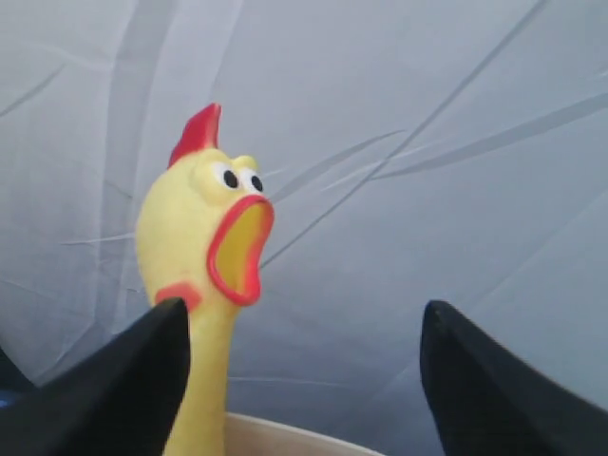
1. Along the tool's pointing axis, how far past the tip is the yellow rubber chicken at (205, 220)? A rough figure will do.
3 cm.
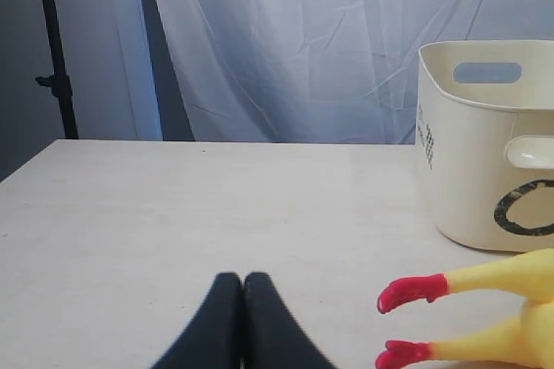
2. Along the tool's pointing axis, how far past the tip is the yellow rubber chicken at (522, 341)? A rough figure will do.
16 cm.
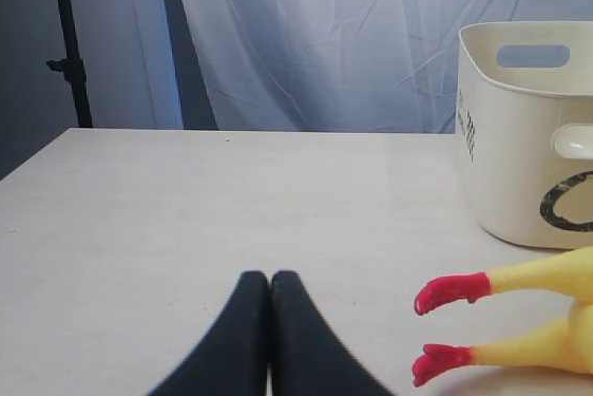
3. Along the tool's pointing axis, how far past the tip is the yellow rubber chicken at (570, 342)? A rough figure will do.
16 cm.
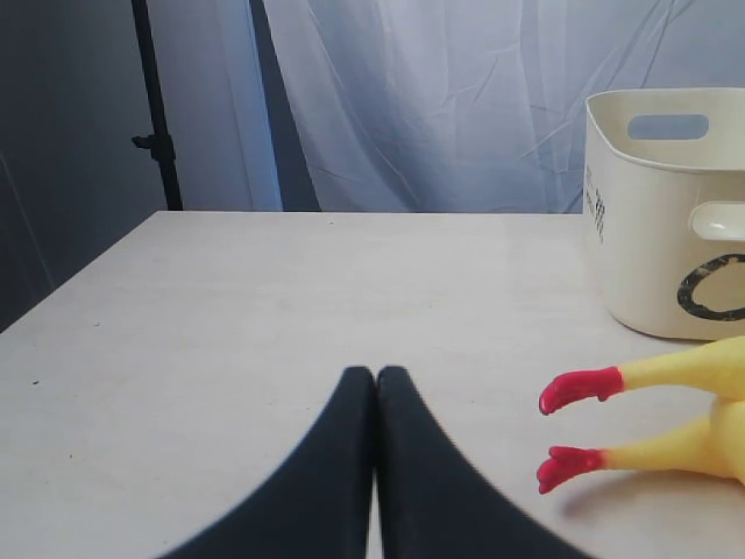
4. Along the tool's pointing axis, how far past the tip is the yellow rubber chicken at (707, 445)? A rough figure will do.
16 cm.
